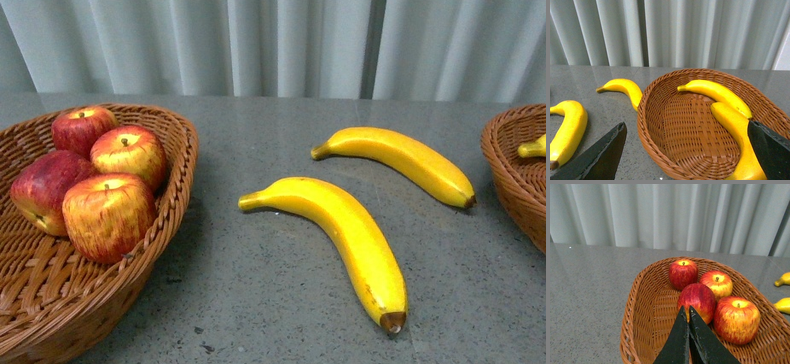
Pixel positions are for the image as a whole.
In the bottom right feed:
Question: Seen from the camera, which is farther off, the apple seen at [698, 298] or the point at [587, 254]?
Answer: the point at [587, 254]

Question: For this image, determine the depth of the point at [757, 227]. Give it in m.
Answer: 0.592 metres

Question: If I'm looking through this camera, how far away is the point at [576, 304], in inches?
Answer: 13.2 inches

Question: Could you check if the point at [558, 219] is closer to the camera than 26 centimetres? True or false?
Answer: false

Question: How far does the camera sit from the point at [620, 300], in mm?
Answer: 349 millimetres

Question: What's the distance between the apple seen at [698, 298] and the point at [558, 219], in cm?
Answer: 67.1 centimetres

